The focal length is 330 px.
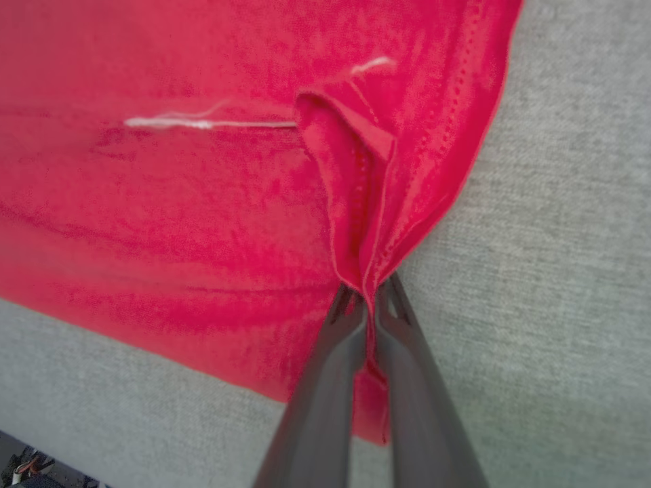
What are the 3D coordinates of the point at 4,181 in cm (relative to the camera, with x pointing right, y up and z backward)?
(-12.2, 2.4, -13.2)

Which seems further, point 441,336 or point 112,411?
point 112,411

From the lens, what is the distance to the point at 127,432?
0.451 ft

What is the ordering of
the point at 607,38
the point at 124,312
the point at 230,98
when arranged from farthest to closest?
the point at 124,312
the point at 230,98
the point at 607,38

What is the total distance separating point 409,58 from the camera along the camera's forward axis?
0.276 feet

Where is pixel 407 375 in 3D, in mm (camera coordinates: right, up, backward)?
(16, -27, -66)

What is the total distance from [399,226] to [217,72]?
0.071m

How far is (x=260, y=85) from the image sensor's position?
0.098 m

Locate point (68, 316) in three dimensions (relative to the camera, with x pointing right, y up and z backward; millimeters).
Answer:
(-98, -28, -133)

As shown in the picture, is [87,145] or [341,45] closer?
[341,45]

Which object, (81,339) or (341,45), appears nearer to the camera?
(341,45)

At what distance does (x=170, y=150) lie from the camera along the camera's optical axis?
0.358ft

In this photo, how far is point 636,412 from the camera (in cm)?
7.7

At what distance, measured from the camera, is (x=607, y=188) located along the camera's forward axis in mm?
74

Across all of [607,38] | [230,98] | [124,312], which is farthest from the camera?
[124,312]

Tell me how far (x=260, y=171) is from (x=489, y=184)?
64mm

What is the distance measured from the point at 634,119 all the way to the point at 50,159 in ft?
0.591

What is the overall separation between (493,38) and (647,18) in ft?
0.122

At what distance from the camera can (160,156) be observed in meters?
0.111

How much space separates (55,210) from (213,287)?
69 millimetres

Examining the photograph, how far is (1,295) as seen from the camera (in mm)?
143

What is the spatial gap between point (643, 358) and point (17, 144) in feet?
0.696

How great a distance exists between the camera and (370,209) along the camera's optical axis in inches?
3.53
